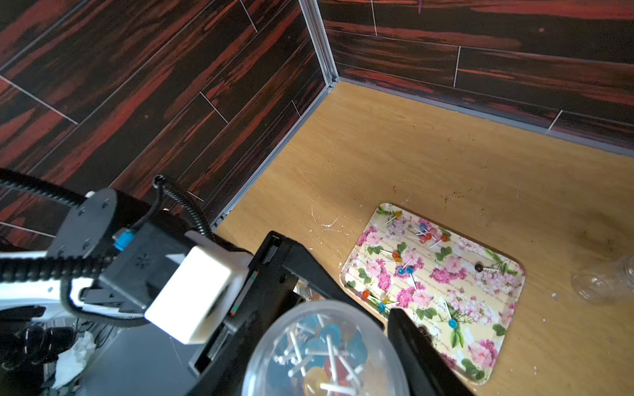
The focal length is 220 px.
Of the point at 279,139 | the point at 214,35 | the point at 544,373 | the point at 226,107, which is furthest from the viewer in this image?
the point at 279,139

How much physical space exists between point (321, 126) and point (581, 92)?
1.971 ft

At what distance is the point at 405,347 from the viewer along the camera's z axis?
7.9 cm

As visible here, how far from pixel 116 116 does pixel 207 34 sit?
0.277 meters

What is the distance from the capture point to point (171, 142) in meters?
0.590

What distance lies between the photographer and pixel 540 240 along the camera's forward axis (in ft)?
1.363

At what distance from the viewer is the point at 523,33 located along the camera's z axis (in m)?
0.412

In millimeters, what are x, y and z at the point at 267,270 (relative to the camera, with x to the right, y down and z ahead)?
(-38, 50, 160)

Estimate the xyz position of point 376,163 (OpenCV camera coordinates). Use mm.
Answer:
(154, -85, 615)

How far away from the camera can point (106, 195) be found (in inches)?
6.66

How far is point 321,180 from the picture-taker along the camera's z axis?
2.145ft

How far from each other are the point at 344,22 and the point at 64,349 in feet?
4.110

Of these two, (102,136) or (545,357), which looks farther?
(102,136)

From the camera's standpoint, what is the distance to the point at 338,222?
1.885 feet

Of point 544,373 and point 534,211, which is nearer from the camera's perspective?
point 544,373

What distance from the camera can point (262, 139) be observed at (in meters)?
0.794

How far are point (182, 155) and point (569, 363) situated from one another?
0.892 metres
